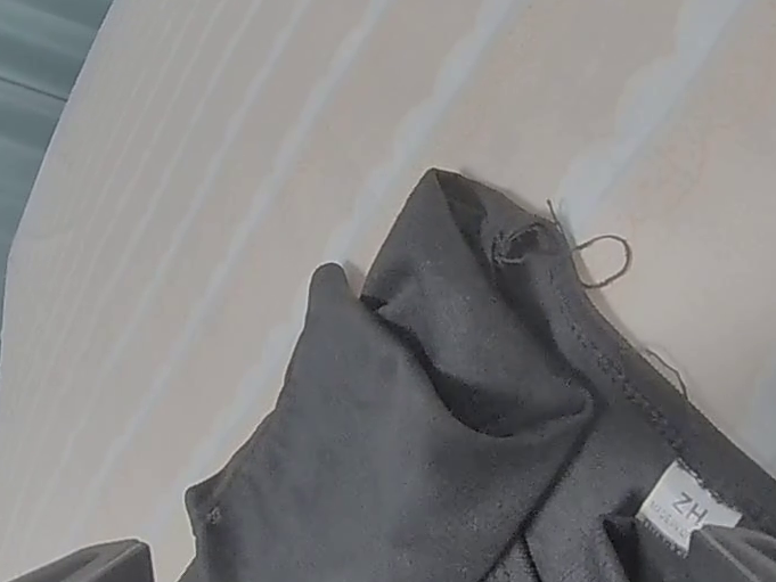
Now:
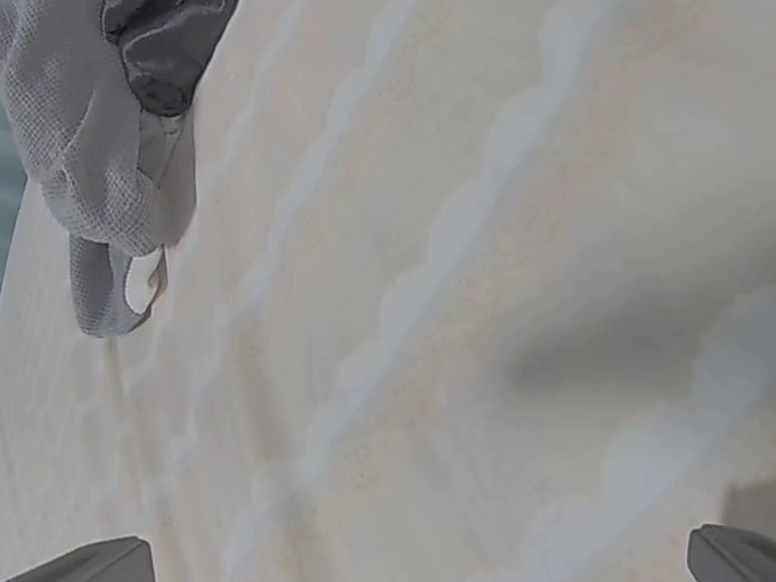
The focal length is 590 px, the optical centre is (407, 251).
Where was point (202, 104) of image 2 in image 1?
out of view
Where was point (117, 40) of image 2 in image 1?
out of view
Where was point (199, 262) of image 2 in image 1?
out of view
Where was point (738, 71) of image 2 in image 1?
out of view
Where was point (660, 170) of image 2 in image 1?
out of view
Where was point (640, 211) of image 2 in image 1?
out of view
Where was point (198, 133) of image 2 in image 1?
out of view
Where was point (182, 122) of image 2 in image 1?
out of view
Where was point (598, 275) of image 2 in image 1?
out of view
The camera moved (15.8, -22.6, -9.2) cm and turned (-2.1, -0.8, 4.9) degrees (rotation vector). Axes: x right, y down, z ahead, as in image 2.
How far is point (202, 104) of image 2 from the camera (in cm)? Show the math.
In image 1: out of view, so can't triangulate
Estimated depth: about 31.6 cm
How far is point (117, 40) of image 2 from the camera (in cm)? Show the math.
In image 1: out of view, so can't triangulate
Estimated depth: about 31.3 cm
